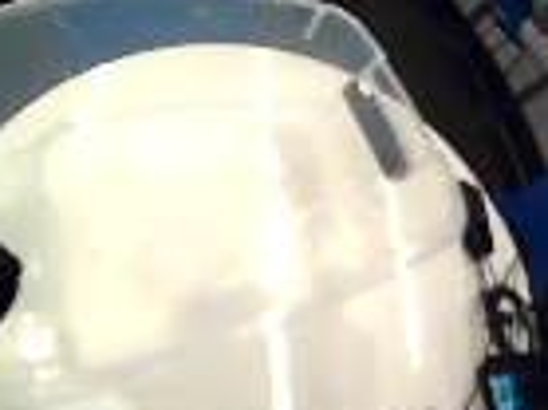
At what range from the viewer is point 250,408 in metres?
0.294

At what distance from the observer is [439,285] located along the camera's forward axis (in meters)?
0.462

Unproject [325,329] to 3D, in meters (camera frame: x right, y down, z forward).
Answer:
(0.062, 0.146, 0.362)

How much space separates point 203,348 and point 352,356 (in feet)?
0.608

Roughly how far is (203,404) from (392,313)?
0.274 m

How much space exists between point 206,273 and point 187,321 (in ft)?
0.171

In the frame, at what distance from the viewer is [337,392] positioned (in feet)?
1.107

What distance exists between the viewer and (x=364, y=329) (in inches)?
15.12

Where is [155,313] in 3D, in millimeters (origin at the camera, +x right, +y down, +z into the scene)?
(-113, 104, 285)

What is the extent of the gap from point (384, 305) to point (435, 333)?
11.4 centimetres

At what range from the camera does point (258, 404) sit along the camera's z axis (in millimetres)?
299

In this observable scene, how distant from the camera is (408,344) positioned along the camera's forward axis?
0.403 meters

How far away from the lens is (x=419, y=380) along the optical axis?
388 mm

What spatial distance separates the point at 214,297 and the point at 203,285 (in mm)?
19

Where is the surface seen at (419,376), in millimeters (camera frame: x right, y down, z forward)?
(212, 243, 390)

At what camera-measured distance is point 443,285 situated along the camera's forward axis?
46.4 cm

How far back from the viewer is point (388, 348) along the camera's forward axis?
1.272ft
